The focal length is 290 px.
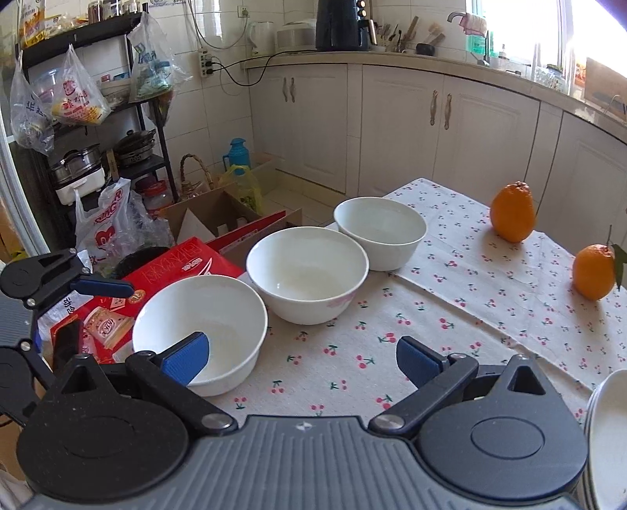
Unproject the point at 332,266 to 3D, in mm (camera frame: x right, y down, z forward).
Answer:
(31, -4, 308)

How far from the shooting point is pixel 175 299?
0.814ft

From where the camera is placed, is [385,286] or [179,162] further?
[179,162]

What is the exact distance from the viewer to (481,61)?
2.875 feet

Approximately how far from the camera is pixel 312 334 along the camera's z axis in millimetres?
272

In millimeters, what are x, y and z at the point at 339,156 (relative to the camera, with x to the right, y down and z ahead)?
(182, -574, 1401)

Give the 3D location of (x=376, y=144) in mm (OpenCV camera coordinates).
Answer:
(329, -564, 1203)

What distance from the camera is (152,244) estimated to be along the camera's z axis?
1.023 meters

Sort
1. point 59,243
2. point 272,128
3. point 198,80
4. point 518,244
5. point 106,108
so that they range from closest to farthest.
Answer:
point 518,244, point 106,108, point 59,243, point 198,80, point 272,128

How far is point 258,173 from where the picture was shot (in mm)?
1626

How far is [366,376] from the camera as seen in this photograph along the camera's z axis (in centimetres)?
23.7

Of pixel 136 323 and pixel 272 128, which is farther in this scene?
pixel 272 128

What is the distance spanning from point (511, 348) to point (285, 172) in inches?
67.36

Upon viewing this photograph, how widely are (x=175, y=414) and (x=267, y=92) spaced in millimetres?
1815

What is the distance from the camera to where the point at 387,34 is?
118.2cm

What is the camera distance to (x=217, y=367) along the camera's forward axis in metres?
0.244

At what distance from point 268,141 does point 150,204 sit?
870mm

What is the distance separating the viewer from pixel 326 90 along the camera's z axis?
1.226 meters

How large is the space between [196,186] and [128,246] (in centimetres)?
42.3

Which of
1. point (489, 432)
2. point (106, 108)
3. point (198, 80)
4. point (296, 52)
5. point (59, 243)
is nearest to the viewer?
point (489, 432)

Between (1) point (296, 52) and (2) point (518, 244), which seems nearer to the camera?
(2) point (518, 244)

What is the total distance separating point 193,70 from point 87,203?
0.958 m

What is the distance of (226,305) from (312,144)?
4.693 ft
